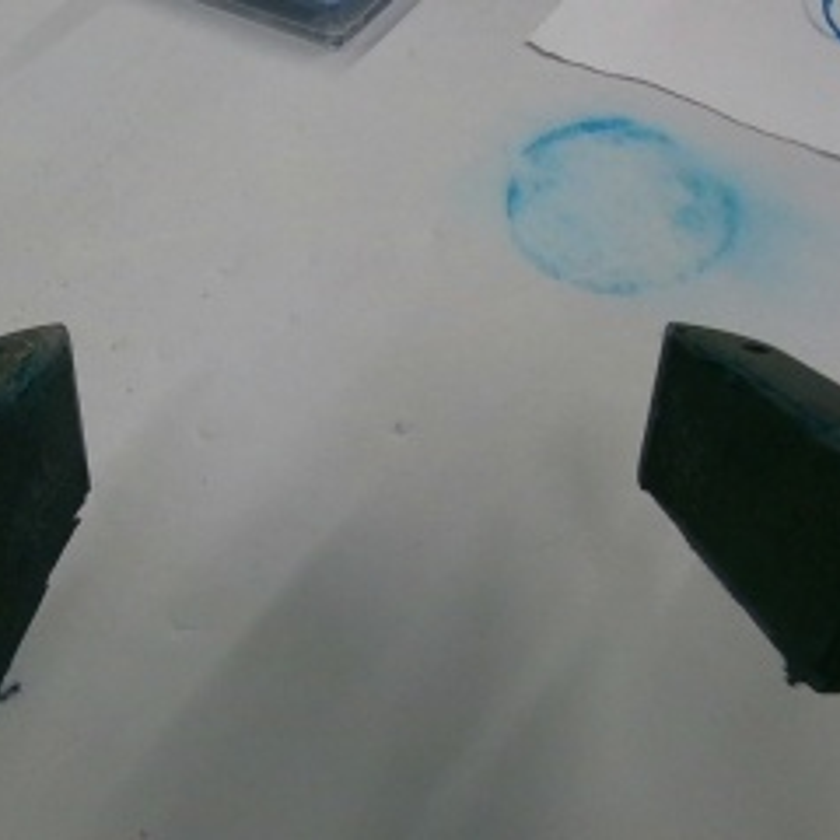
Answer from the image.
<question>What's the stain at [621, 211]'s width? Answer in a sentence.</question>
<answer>From the image, the width of the stain at [621, 211] is estimated at 4.6 centimeters.</answer>
